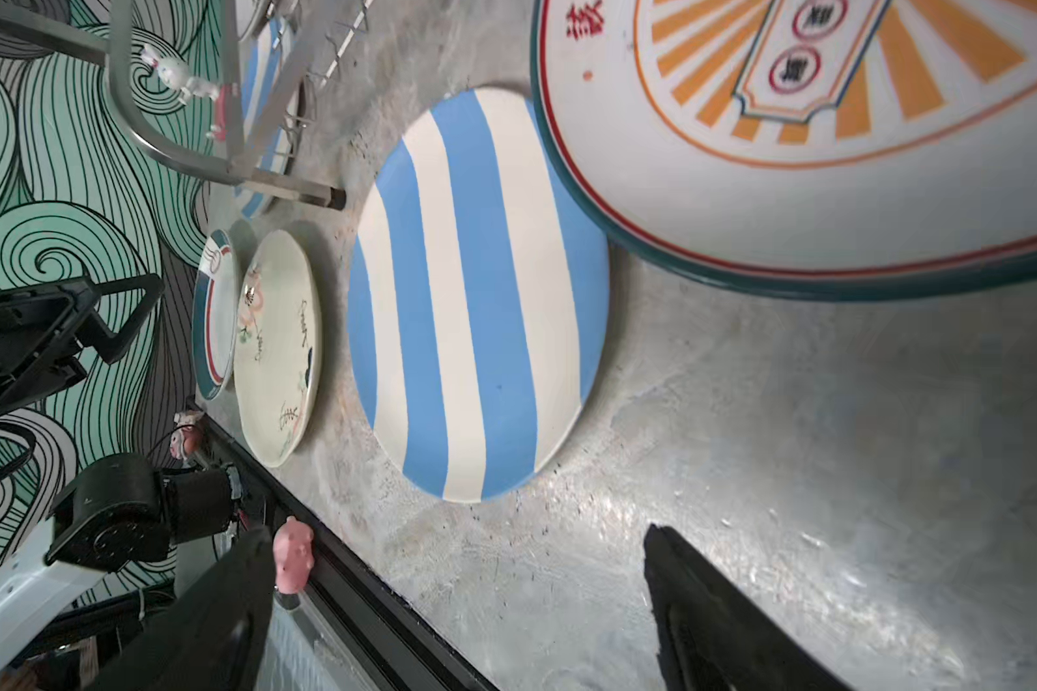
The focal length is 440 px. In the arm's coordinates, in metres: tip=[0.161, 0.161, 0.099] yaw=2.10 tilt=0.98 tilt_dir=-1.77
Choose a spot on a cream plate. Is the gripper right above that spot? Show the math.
Cream plate: at (280, 313)
Going straight down, the gripper lands at: (655, 471)
Error right in the picture ≈ -0.358 m
Error up in the picture ≈ 0.080 m
Picture right, in the arm's axes = (cos(yaw), sin(yaw)) = (cos(2.10), sin(2.10)) = (-0.505, 0.863)
Picture up, in the arm's axes = (-sin(yaw), cos(yaw)) = (-0.863, -0.505)
Move = error right · picture right + error up · picture up = -0.358 · (-0.505, 0.863) + 0.080 · (-0.863, -0.505) = (0.112, -0.349) m
Target = tip + move = (0.161, 0.161) + (0.112, -0.349) = (0.273, -0.188) m
Length of the move = √(0.112² + (-0.349)²) = 0.367 m
Lined up (within 0.02 m)? 0.367 ≥ 0.02, so no
